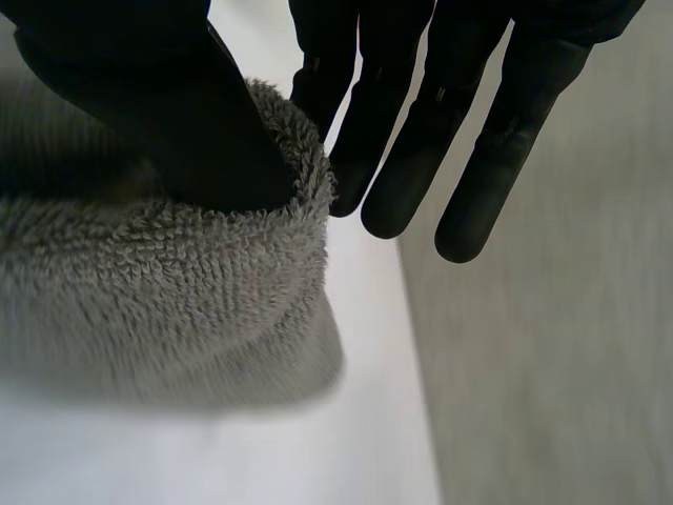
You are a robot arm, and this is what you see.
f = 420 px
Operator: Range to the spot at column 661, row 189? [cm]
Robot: 58.1 cm from the camera.
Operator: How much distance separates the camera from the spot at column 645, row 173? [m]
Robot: Around 0.593 m.
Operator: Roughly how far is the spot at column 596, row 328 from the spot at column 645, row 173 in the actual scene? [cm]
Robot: I'd say 23.6 cm.
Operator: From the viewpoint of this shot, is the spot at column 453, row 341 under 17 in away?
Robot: No.
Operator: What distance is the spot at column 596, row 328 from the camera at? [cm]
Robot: Somewhere near 59.4 cm.
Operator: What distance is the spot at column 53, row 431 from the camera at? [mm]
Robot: Its depth is about 177 mm.
